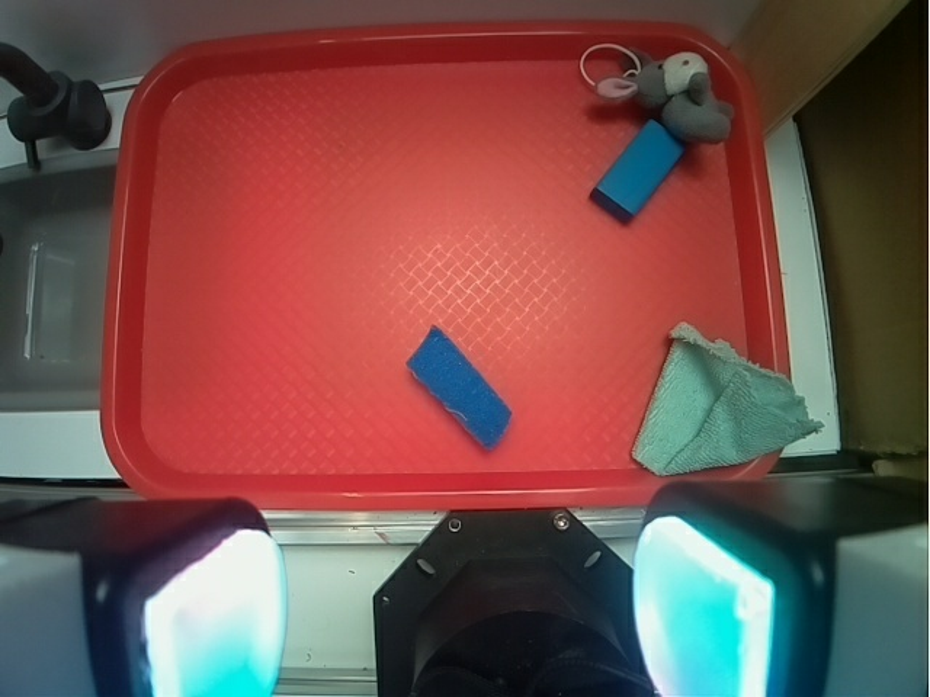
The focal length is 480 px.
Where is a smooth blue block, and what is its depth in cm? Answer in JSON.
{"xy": [637, 170], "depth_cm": 31.0}
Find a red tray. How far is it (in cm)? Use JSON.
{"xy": [438, 44], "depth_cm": 31.8}
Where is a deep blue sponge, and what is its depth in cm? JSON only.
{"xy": [458, 386], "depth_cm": 29.4}
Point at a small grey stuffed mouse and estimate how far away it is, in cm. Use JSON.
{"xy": [676, 95], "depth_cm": 30.1}
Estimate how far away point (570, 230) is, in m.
0.316
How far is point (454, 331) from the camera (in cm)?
31.0
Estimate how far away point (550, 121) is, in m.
0.323
